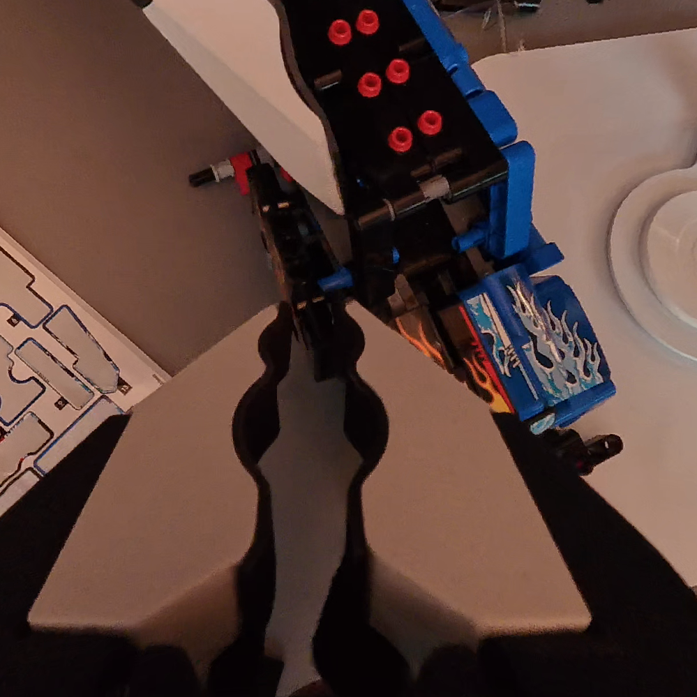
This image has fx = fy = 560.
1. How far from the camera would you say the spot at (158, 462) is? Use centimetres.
approximately 8.3 cm
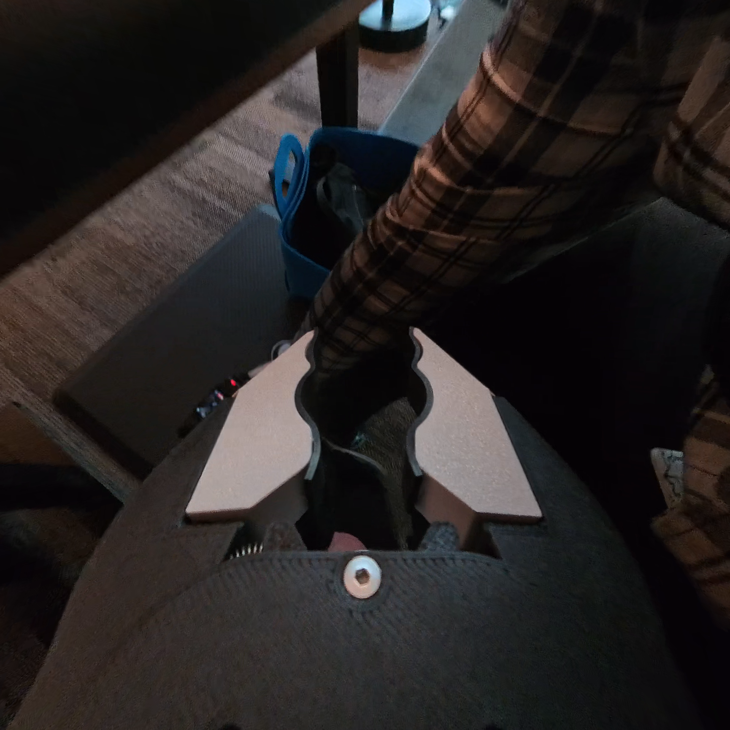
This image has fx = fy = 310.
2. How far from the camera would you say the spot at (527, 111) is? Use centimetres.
approximately 15.7 cm
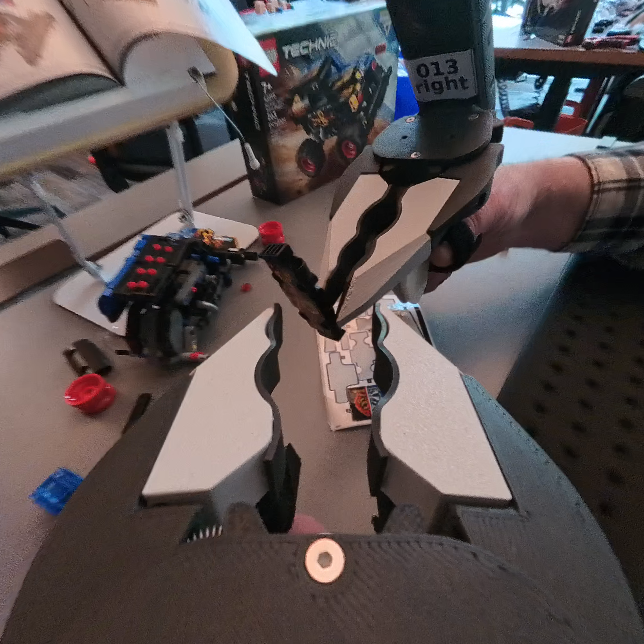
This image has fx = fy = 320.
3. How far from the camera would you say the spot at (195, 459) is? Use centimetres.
approximately 6.7 cm
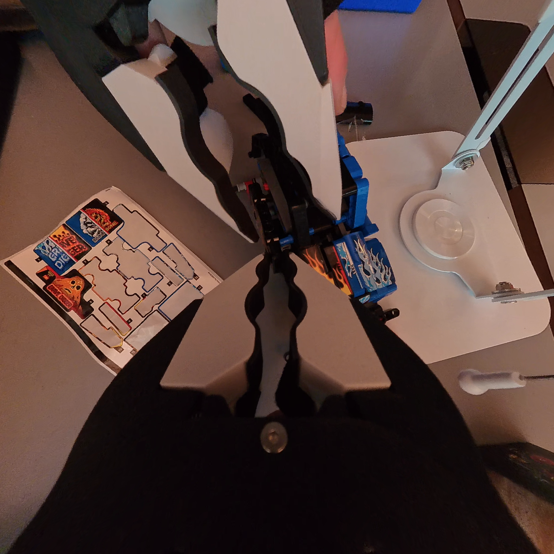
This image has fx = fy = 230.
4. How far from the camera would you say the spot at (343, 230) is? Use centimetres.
approximately 15.5 cm
